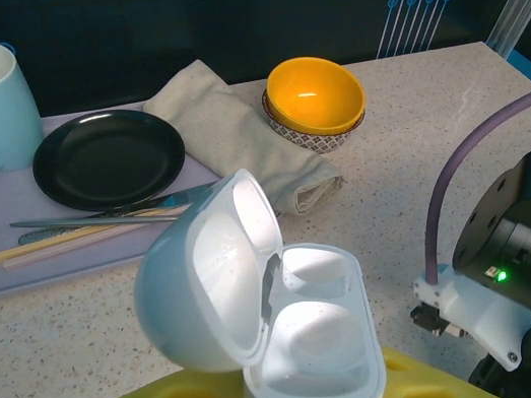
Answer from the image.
Input: Which way, left or right, should the light blue mug located at (10, 133) be dragged across the image to reach the beige cloth located at (226, 136)? Return JSON.
Output: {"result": "right"}
Input: Is the 6 centimetres finger gap too small to fit the black plate located at (107, 159)? Return JSON.
Output: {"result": true}
Input: Considering only horizontal position, should the black plate located at (107, 159) be moved right or left to be centred in the frame? Return JSON.
Output: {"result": "right"}
Input: The white charging case located at (228, 301) is the destination. Which way should the black plate located at (107, 159) be pushed: left or right? Return JSON.
Output: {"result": "right"}
Input: Look at the light blue mug located at (10, 133). Is the white charging case located at (228, 301) farther from the camera than that, or closer? Return JSON.
Output: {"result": "closer"}
